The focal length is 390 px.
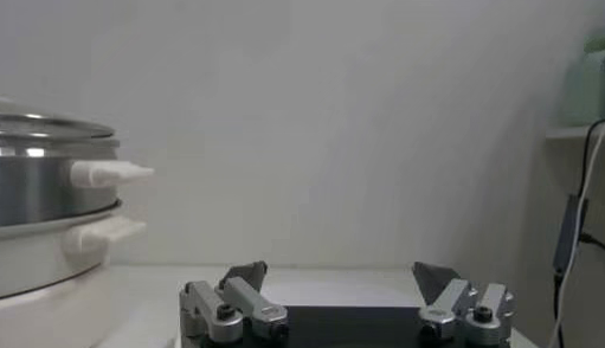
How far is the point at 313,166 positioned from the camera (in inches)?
29.18

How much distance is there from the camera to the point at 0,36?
68.3cm

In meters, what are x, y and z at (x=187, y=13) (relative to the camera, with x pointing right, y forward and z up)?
(-0.204, 0.704, 0.286)

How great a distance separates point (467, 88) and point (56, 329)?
751 mm

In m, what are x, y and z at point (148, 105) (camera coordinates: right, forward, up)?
(-0.273, 0.706, 0.121)

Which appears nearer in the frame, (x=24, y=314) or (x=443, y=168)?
(x=24, y=314)

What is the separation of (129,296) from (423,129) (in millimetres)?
588

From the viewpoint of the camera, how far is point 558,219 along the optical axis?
0.80m

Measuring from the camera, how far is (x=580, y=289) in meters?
0.83

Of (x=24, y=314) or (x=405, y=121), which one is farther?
(x=405, y=121)

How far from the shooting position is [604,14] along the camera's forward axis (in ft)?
2.55

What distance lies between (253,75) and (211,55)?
0.273ft

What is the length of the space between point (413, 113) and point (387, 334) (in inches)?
25.92

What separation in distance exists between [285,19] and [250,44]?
80 millimetres

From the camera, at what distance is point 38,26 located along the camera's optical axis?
2.253ft

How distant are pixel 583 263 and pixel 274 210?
0.70 meters

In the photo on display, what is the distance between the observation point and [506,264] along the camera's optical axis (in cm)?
79.4

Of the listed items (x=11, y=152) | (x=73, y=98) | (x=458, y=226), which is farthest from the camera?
(x=458, y=226)

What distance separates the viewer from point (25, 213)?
33.5 cm

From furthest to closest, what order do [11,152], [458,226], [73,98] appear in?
1. [458,226]
2. [73,98]
3. [11,152]

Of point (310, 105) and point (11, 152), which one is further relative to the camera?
point (310, 105)

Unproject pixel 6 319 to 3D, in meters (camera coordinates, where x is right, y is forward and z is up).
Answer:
(-0.239, 0.324, -0.118)

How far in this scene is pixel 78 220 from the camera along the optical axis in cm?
38.2
